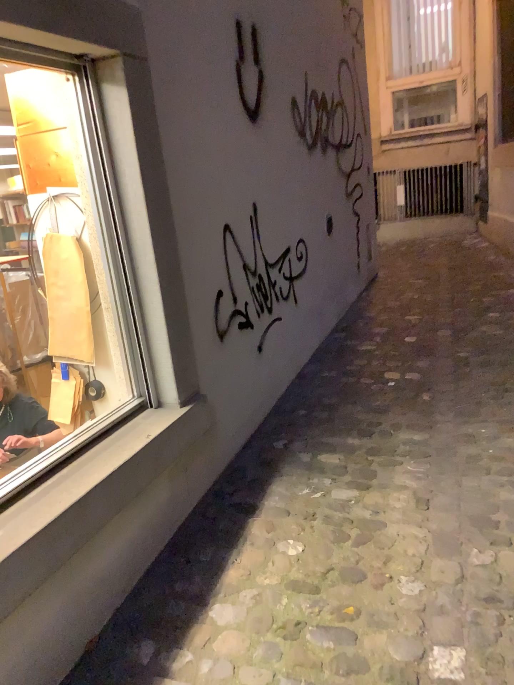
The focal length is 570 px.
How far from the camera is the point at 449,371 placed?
2.95 m

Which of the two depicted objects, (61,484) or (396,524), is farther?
(396,524)

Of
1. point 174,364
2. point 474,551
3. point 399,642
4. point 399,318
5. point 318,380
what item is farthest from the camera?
point 399,318

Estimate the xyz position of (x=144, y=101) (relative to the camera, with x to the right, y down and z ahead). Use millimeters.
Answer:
(-354, -743, 1808)

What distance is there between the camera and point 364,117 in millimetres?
4887

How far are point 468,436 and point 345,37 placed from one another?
335 centimetres

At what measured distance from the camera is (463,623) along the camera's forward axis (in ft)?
4.92

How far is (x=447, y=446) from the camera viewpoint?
90.3 inches

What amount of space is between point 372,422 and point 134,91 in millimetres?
1665

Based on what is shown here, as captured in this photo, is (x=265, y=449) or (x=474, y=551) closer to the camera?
(x=474, y=551)

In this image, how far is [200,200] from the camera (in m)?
2.21

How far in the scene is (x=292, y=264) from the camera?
3.16m

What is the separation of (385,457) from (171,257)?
1.16 meters

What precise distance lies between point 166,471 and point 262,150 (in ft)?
5.40

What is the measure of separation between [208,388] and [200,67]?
125 centimetres

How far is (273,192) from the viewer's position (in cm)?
291

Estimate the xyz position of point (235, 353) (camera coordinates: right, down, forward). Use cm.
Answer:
(-9, 8, 251)

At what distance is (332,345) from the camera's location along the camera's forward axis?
353 centimetres

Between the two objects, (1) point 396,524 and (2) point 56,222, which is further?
(1) point 396,524

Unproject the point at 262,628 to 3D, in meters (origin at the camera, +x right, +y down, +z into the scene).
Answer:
(0.02, 0.80, 1.55)

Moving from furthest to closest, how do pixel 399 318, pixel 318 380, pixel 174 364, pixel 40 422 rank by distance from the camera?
pixel 399 318 → pixel 318 380 → pixel 174 364 → pixel 40 422

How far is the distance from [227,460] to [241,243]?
0.96 metres

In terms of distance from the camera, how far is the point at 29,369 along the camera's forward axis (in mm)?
1578
